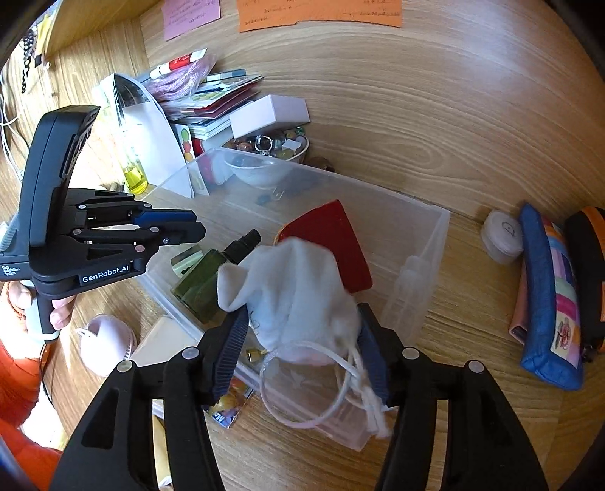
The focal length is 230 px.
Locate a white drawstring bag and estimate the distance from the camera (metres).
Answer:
(303, 287), 0.111 metres

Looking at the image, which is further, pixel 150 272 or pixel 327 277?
pixel 150 272

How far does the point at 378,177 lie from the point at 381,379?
271mm

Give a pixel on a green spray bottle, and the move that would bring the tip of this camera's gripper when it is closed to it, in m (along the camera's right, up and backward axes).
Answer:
[200, 280], offset (-0.078, 0.014, -0.042)

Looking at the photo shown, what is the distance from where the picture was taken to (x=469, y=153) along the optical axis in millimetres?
196

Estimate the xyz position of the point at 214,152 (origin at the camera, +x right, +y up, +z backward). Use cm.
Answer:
(-10.0, 11.8, -24.7)

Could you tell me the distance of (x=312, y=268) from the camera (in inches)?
4.55

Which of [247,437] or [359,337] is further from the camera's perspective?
[247,437]

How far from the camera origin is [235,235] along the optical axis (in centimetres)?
25.5

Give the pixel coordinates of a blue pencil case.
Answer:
(548, 302)

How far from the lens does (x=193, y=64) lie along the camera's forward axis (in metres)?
0.202

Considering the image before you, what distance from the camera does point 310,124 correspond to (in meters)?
0.280

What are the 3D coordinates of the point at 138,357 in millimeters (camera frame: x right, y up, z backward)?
(-104, -69, -114)

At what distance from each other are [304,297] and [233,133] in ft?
0.791

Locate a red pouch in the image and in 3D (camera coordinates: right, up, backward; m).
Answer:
[340, 242], at (0.032, 0.007, -0.181)

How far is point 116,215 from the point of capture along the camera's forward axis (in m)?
0.146

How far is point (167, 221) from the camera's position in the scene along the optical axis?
0.166 m

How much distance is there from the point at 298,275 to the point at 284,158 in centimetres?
18.1

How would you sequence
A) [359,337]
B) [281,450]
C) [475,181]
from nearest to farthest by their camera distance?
1. [359,337]
2. [281,450]
3. [475,181]

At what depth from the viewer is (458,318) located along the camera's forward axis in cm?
17.2

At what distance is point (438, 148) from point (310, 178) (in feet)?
0.527

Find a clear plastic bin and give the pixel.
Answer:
(427, 242)
